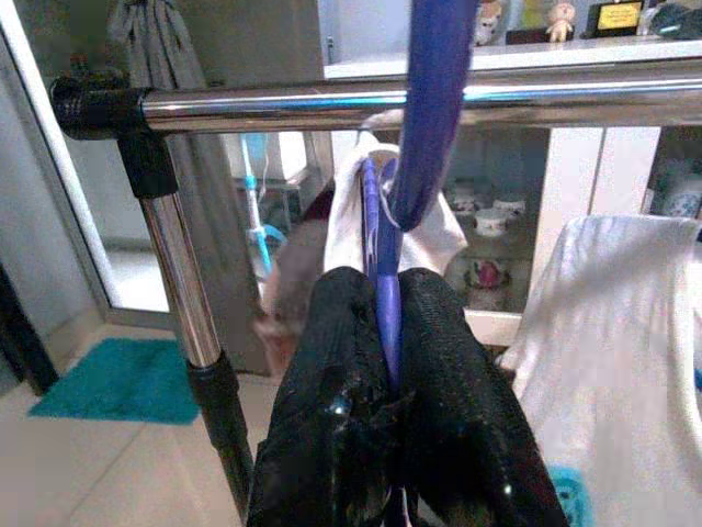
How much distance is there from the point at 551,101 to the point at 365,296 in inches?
5.32

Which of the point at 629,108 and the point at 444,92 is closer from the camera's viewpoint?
the point at 444,92

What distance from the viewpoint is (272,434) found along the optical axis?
0.061m

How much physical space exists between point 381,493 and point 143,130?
0.758 feet

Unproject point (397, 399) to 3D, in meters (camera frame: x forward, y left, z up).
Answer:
(0.068, -0.007, -0.022)

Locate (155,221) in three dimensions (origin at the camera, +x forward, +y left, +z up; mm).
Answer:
(282, 126, 23)

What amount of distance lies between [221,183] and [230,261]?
196 mm

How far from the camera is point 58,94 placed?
23.5 centimetres

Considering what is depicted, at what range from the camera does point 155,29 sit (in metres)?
0.929

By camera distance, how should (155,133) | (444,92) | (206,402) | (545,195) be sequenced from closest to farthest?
1. (444,92)
2. (155,133)
3. (206,402)
4. (545,195)

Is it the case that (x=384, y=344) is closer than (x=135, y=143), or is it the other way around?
(x=384, y=344)

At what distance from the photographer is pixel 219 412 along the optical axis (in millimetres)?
360

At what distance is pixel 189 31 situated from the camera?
0.996m

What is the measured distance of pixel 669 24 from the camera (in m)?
0.555

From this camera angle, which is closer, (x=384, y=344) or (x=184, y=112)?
(x=384, y=344)

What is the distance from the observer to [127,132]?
236mm

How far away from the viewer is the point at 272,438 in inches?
2.37

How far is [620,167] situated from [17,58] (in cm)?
151.8

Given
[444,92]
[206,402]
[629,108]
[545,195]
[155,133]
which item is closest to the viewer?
[444,92]

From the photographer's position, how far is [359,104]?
19.1 centimetres

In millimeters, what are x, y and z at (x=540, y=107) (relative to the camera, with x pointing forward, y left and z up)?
(172, -73, 58)

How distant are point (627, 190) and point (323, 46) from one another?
2.165 feet

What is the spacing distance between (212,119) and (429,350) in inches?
7.63
